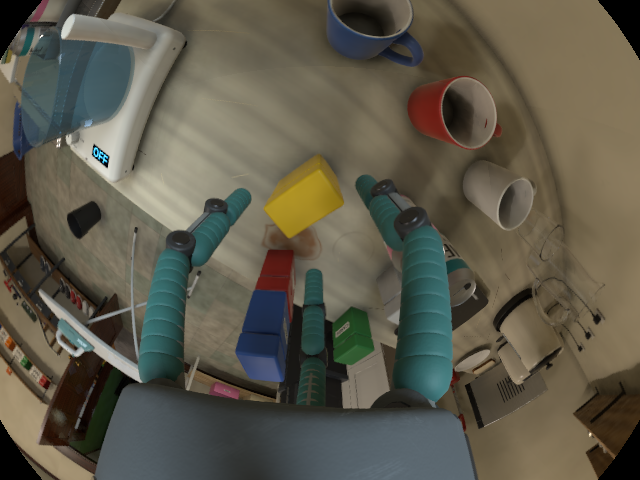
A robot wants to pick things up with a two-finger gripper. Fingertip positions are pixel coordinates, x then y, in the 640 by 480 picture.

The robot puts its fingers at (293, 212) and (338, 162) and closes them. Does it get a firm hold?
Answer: No

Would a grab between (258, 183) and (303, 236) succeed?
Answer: Yes

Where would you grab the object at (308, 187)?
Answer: [[291, 160], [313, 228]]

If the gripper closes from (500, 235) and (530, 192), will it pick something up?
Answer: No

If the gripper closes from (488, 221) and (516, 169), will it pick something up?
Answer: Yes

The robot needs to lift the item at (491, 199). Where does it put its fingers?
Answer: [[489, 222], [515, 168]]

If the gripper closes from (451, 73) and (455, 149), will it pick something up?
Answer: Yes

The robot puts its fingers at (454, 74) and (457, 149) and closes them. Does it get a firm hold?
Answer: Yes

